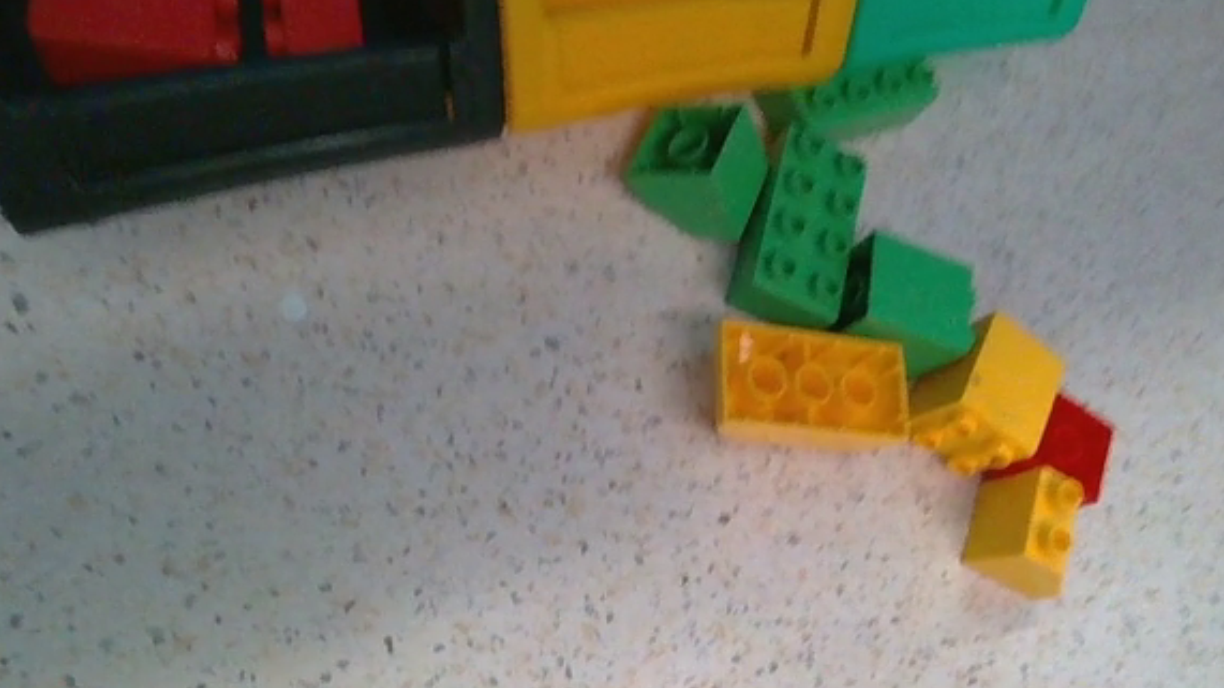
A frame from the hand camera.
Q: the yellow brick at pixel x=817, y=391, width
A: 3.6 centimetres
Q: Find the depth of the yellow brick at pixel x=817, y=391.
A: 25.7 centimetres
